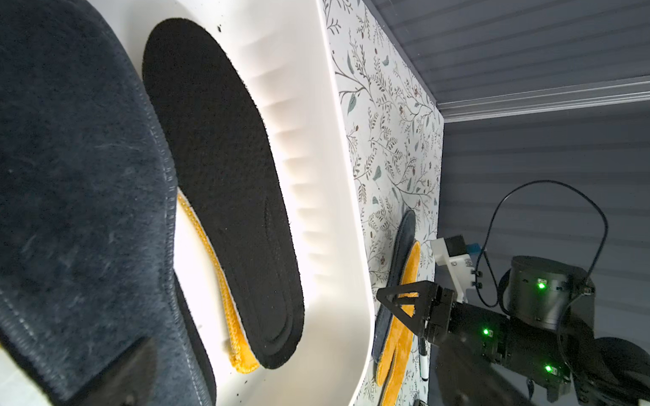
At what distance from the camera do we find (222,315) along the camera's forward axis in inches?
8.20

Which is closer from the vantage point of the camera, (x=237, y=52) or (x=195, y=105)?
(x=195, y=105)

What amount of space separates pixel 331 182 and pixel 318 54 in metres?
0.089

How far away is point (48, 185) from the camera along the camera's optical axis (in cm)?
10.3

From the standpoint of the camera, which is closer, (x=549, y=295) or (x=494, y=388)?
(x=494, y=388)

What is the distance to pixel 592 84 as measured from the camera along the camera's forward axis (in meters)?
0.633

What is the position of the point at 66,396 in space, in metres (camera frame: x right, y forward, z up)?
(-0.108, 0.111, -0.075)

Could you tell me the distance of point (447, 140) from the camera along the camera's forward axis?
2.632ft

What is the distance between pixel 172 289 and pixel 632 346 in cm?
44.2

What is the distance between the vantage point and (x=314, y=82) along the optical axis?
200 millimetres

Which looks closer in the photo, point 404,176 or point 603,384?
point 603,384

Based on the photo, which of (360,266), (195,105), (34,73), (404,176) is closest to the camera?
(34,73)

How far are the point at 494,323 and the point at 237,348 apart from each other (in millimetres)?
305

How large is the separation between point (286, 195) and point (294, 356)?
0.463ft

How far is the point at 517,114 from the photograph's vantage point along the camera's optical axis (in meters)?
0.728

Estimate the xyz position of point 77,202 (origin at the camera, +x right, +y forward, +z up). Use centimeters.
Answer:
(-10.5, 11.0, 0.0)

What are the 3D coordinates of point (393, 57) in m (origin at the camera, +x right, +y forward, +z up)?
(0.109, 0.470, 0.223)

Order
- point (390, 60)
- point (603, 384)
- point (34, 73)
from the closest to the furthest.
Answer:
point (34, 73) → point (603, 384) → point (390, 60)

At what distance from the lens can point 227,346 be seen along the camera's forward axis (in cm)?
21.5

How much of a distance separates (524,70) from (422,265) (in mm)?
425

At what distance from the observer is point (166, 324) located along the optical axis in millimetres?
141

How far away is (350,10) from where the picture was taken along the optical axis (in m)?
0.351

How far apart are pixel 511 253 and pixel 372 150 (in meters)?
0.482
